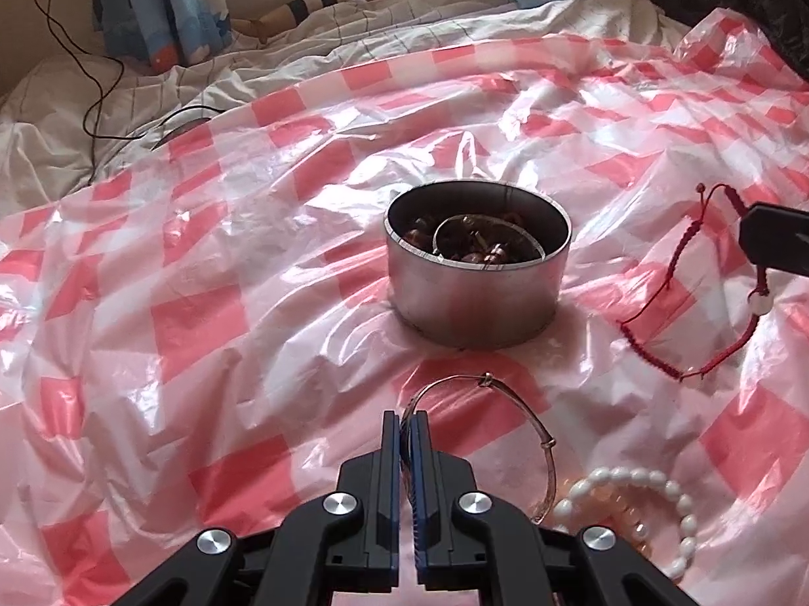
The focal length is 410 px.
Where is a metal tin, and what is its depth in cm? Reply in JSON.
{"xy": [460, 304], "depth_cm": 18.4}
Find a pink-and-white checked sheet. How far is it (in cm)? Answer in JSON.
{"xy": [143, 360], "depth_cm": 18.9}
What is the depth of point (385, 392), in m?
0.178
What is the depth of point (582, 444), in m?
0.151
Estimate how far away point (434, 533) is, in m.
0.073
